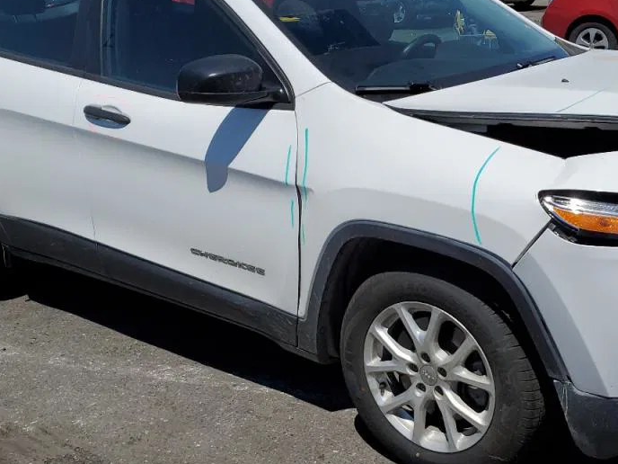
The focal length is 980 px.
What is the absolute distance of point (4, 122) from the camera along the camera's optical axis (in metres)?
4.51

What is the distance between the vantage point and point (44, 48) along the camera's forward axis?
14.4 ft

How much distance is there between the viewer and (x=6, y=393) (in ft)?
13.9

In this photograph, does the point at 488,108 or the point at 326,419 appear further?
the point at 326,419

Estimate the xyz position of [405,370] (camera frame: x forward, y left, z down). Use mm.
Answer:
(3252, -321, 461)

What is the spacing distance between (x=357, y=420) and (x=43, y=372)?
1.47 m

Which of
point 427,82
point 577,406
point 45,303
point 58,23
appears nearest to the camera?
point 577,406

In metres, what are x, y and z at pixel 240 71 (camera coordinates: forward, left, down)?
(3.40, 0.23, -0.55)

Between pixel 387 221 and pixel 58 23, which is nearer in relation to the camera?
pixel 387 221

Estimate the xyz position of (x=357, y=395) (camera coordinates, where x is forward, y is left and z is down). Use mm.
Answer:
(3442, -169, 571)

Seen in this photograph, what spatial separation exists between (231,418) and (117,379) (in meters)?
0.66

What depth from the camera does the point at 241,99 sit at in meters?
3.42

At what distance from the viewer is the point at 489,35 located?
416 cm

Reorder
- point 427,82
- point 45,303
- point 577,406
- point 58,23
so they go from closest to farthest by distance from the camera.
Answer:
point 577,406, point 427,82, point 58,23, point 45,303

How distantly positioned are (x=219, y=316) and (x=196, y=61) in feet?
3.25

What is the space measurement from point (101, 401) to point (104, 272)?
546 millimetres

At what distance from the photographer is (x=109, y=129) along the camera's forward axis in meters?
4.01

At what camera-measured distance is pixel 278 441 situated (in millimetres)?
3718

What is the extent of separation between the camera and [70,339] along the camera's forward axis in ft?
15.6

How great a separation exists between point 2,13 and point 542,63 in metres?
2.49

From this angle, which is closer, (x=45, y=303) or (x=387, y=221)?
(x=387, y=221)

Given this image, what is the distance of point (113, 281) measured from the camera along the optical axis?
427 centimetres

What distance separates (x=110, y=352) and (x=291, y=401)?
3.35 feet
